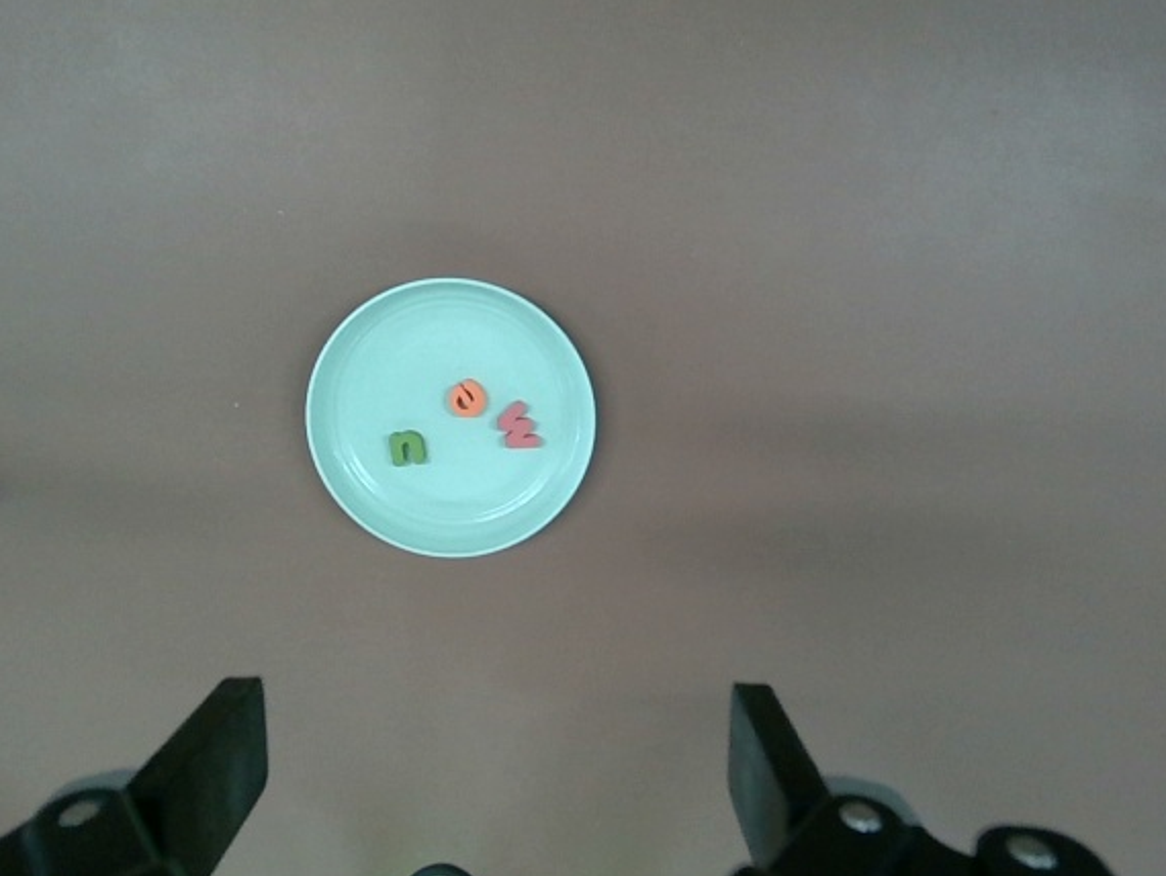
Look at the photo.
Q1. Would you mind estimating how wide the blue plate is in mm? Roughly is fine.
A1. roughly 197 mm

